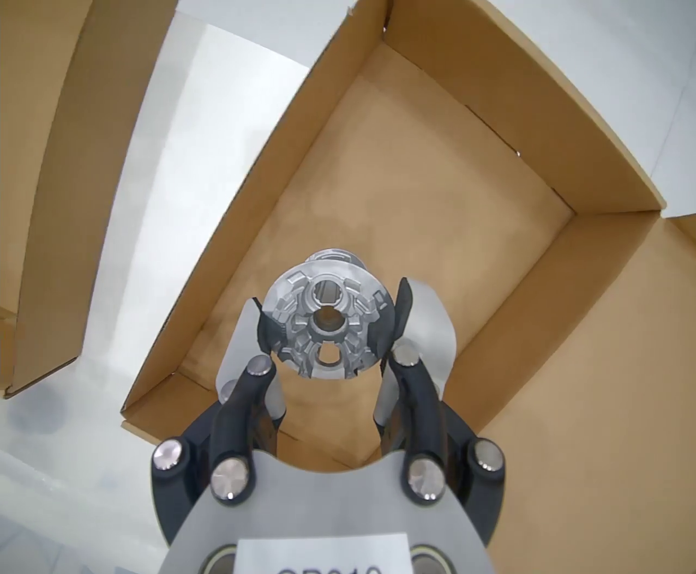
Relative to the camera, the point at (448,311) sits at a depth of 227 mm.
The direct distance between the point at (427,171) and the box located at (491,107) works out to 56 mm.
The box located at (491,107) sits 169 mm from the camera.
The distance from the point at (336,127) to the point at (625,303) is 229 mm.
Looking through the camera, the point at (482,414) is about 193 mm away.
